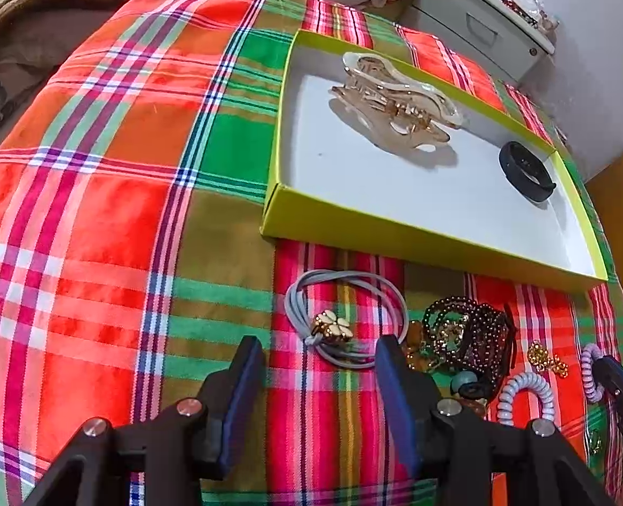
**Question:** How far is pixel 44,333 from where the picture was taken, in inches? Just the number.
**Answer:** 3.7

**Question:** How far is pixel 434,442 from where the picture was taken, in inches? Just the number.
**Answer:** 2.7

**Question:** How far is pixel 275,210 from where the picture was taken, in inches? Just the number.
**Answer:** 5.0

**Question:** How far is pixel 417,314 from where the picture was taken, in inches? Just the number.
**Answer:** 6.2

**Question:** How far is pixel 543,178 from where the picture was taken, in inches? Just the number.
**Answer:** 10.0

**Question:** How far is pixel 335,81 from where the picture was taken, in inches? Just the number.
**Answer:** 8.5

